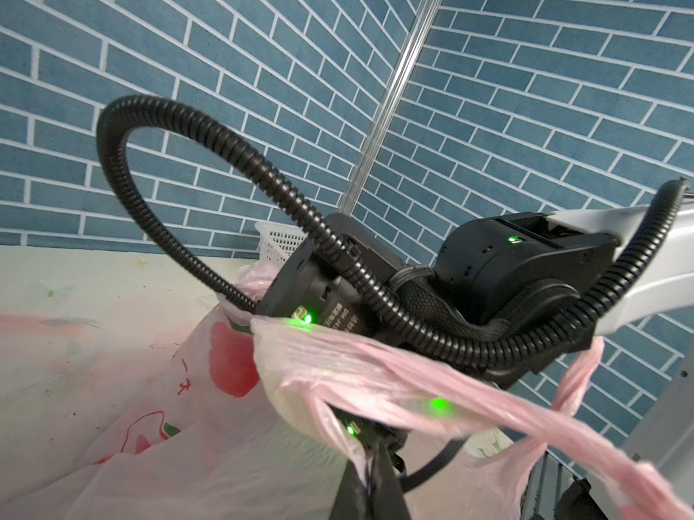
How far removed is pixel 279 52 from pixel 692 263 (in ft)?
2.187

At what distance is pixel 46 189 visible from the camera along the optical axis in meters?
0.481

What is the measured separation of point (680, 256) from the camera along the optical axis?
13.5 centimetres

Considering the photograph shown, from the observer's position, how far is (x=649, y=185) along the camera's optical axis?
495 mm

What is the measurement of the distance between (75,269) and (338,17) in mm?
640

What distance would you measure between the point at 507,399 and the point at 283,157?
701mm

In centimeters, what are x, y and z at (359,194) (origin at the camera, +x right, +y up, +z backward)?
(4.1, 17.7, -89.8)

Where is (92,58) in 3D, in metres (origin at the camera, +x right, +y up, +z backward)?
(-0.346, 0.258, -0.455)

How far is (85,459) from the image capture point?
26.9 cm

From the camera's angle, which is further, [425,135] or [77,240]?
[425,135]

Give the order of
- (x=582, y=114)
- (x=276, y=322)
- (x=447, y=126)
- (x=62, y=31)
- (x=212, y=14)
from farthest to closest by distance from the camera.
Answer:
(x=447, y=126)
(x=582, y=114)
(x=212, y=14)
(x=62, y=31)
(x=276, y=322)

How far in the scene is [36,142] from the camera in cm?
45.6

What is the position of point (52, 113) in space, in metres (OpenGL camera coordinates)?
(-0.400, 0.187, -0.454)

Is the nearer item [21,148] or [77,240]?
[21,148]

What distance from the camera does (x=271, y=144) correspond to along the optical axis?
2.224 ft

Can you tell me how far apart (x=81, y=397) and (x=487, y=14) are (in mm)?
944

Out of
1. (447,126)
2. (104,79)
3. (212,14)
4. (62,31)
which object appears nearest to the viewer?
(62,31)

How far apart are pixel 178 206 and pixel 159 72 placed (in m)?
0.209

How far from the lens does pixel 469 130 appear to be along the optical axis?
2.292ft

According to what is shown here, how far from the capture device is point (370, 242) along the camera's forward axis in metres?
0.118

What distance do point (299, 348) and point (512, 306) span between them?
8.9 cm

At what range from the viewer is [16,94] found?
428 millimetres

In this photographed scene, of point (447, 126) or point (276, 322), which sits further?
point (447, 126)
